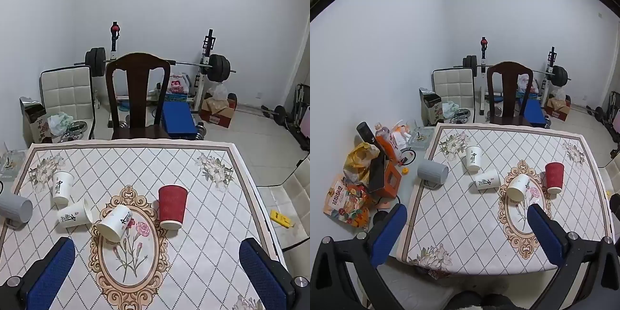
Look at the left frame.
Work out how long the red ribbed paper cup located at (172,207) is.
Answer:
I'd say 0.124 meters.
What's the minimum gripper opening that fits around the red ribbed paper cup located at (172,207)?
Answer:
It's about 0.074 meters across.
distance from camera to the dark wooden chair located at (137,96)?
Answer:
I'd say 1.212 meters.
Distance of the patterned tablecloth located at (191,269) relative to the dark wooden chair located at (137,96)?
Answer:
The distance is about 1.102 meters.
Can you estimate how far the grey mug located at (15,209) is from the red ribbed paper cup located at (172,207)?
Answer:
Estimated: 0.453 meters.
